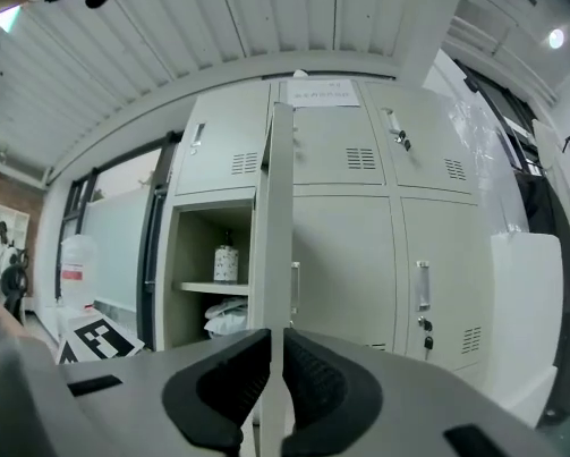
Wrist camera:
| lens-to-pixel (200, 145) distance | 47.7 centimetres |
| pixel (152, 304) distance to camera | 118.0 centimetres |
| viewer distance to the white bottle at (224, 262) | 47.8 centimetres |
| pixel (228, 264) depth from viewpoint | 48.0 centimetres |
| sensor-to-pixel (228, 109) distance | 50.5 centimetres |
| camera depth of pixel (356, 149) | 40.8 centimetres |
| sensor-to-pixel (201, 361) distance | 5.6 centimetres |
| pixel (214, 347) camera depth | 7.0 centimetres |
